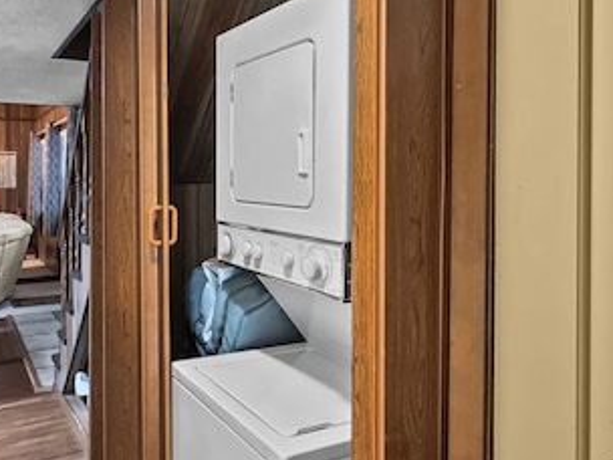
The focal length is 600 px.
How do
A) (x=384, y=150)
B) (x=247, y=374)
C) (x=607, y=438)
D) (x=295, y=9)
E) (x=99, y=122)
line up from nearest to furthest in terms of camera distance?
(x=607, y=438)
(x=384, y=150)
(x=295, y=9)
(x=247, y=374)
(x=99, y=122)

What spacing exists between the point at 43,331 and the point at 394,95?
5223 millimetres

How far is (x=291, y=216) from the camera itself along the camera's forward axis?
53.4 inches

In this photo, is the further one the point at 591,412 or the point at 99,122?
the point at 99,122

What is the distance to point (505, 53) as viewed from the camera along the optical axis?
87 centimetres

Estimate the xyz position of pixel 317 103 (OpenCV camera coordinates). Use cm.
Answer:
(1, -26, 125)

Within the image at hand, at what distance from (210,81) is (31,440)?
223 centimetres

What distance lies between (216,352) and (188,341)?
36 cm

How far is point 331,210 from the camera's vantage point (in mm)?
1214

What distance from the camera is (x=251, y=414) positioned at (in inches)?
55.4

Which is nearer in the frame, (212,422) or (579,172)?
(579,172)

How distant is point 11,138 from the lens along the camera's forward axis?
9.26 m

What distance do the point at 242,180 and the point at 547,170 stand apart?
0.90 m

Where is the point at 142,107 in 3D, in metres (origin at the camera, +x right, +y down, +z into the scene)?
(-0.53, -0.39, 1.85)

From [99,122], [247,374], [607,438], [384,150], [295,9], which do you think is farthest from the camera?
[99,122]

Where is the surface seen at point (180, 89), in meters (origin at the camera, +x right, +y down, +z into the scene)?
(-0.50, -0.55, 2.29)

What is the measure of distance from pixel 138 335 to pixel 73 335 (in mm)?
2062

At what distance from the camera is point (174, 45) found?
212 centimetres

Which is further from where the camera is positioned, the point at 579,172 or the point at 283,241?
the point at 283,241

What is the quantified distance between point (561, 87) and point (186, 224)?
1910mm

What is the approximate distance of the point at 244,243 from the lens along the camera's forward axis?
62.3 inches

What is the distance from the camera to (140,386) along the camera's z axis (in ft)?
6.30

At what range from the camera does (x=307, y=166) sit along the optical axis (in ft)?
4.21
